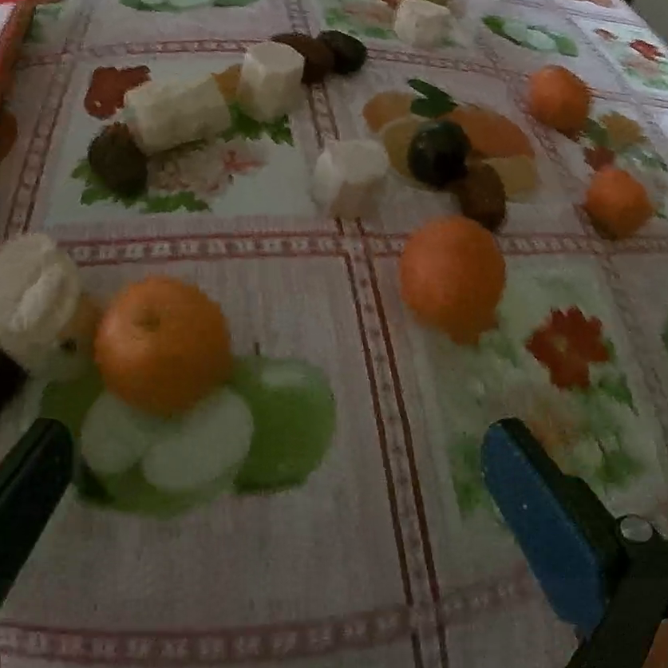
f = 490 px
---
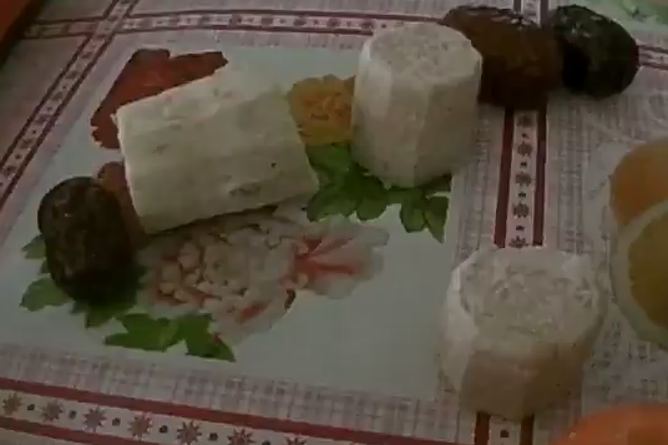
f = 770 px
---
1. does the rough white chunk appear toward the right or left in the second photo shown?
Right.
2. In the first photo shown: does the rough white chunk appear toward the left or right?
Left.
